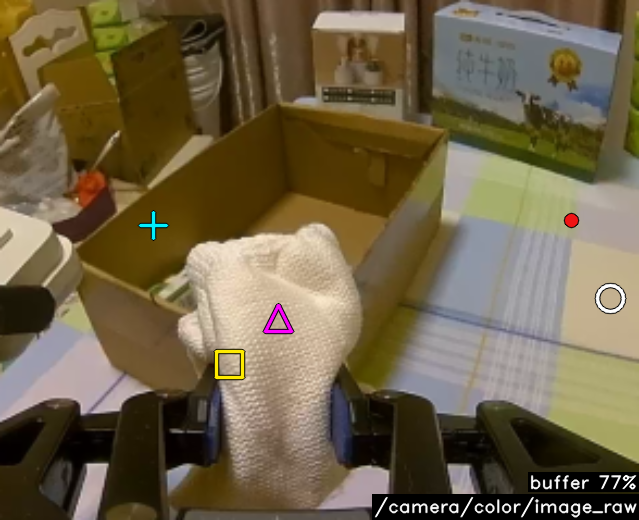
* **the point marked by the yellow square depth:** 0.12 m.
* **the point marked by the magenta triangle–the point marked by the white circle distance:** 0.48 m.
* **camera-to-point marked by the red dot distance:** 0.59 m.
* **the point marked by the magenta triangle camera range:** 0.12 m.
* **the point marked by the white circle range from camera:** 0.48 m.
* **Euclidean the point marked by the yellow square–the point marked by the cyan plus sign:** 0.36 m.
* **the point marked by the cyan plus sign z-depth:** 0.45 m.
